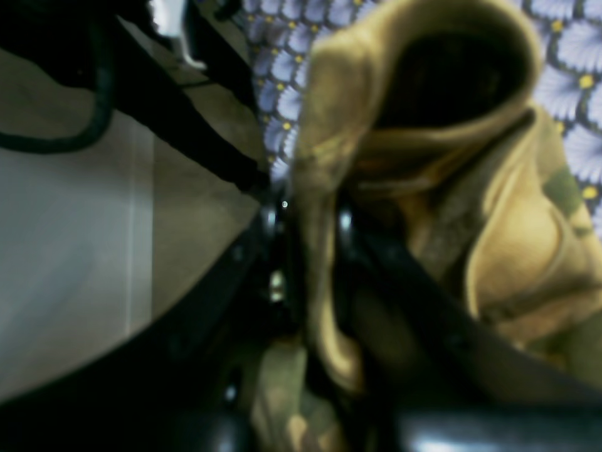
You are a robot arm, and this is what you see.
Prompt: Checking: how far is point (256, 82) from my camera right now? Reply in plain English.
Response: Around 29.6cm.

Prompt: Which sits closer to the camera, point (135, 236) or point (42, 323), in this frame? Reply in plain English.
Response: That's point (42, 323).

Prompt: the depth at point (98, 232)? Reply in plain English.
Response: Approximately 129.6cm.

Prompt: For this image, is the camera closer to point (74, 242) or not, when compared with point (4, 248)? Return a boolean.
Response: false

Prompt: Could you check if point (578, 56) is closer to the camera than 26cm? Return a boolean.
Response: true

